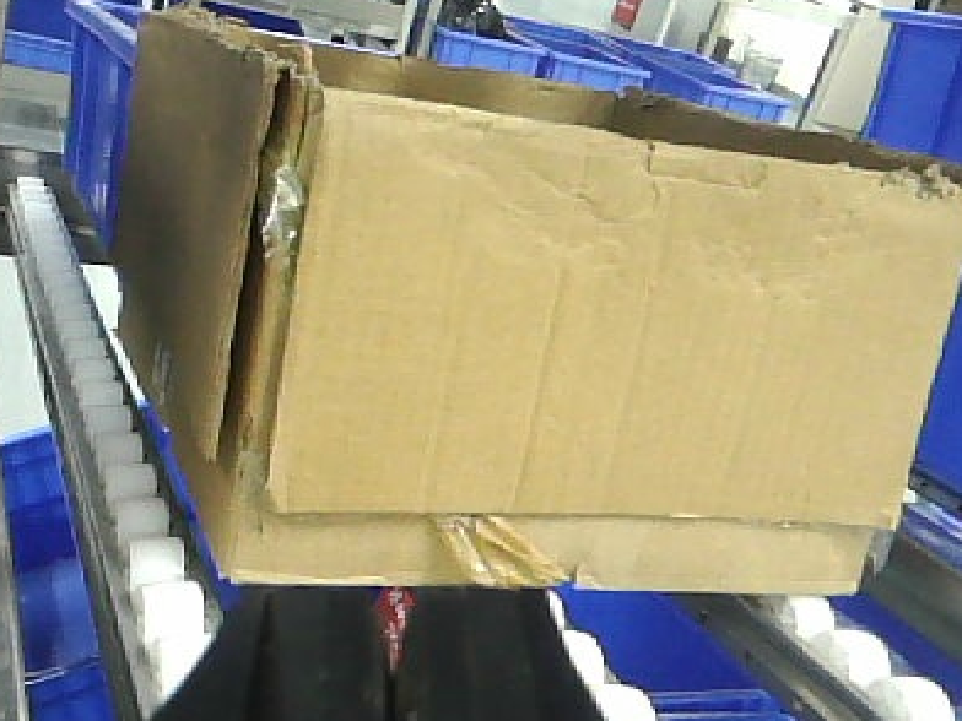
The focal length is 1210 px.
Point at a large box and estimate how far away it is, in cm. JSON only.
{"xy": [465, 324], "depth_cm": 43.7}
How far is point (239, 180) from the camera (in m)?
0.447
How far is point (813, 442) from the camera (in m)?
0.516
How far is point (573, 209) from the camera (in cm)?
43.8
